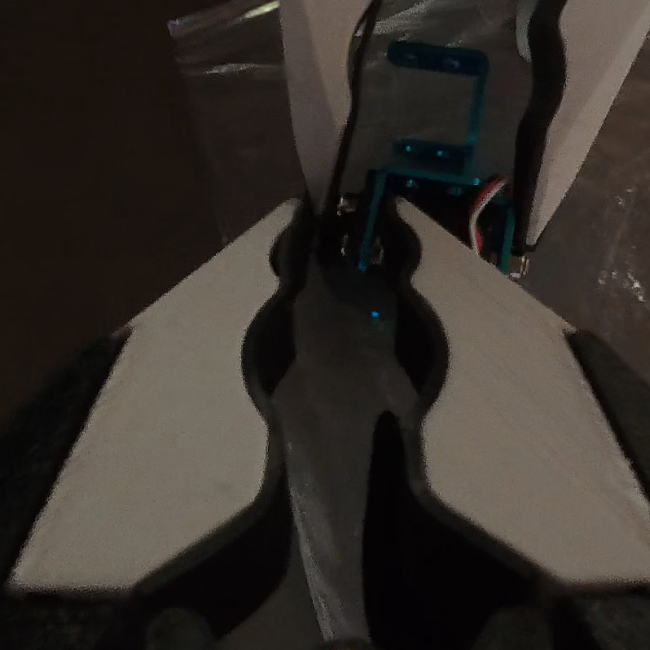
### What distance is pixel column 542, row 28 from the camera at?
approx. 134 mm

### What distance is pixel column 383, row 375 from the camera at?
approx. 196 mm

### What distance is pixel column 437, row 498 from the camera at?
approx. 73 mm

